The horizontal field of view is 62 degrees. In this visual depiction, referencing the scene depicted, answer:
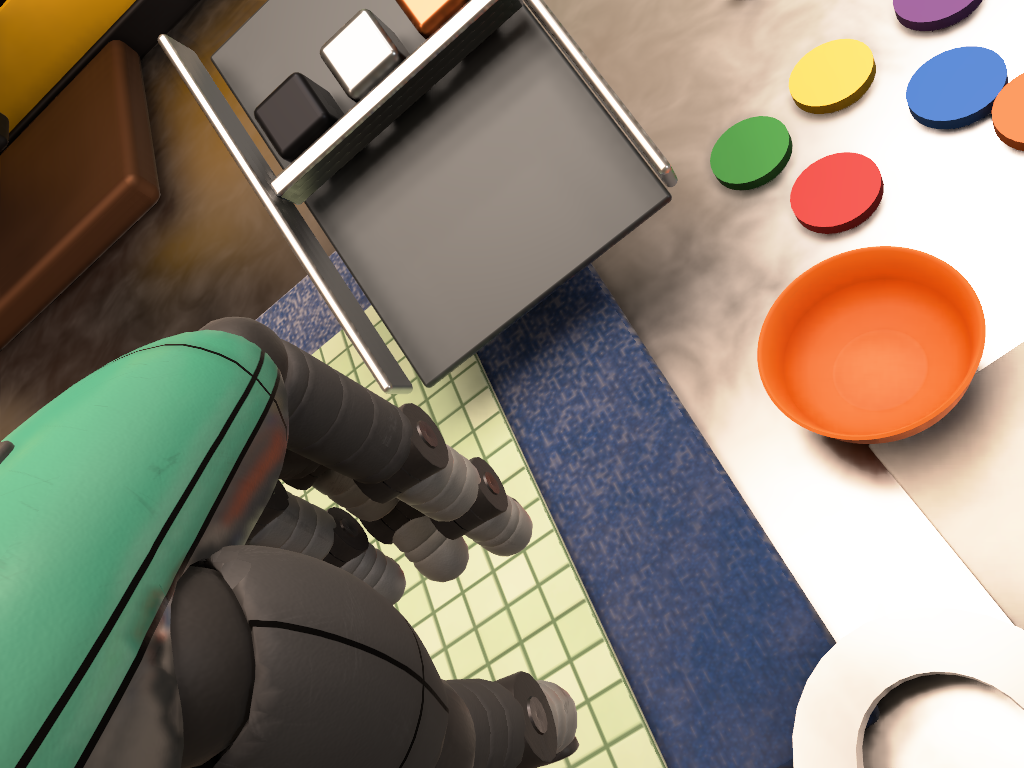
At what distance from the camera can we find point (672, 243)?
1.914 feet

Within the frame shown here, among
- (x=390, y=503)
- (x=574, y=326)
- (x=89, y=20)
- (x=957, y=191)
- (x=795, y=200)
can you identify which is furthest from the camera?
(x=89, y=20)

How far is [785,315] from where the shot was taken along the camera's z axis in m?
0.47

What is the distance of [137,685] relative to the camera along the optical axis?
80mm

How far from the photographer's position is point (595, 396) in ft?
1.81

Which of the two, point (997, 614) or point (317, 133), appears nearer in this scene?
point (997, 614)

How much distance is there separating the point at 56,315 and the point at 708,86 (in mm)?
855

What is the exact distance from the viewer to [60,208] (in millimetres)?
1069

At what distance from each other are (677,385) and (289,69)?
0.35 m

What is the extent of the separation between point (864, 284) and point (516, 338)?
0.24 m

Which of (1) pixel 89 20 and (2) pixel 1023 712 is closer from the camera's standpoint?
(2) pixel 1023 712

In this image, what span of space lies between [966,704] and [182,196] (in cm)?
94.2

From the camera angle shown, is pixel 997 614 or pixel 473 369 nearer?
pixel 997 614

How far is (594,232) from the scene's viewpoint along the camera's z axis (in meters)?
0.53

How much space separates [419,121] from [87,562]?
519 mm

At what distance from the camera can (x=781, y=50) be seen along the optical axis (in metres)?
0.60

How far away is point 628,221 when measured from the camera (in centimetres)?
52.1

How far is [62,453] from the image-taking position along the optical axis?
9.7 centimetres

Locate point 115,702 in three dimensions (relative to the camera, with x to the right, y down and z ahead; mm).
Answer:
(-36, 29, 77)

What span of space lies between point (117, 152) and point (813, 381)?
2.990ft

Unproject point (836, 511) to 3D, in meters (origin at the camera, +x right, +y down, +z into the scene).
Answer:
(0.173, 0.068, 0.451)

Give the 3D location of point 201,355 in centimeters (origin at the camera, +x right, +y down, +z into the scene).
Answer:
(-4.5, -0.4, 12.2)

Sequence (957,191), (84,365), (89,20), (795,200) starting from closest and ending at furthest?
(957,191) → (795,200) → (84,365) → (89,20)
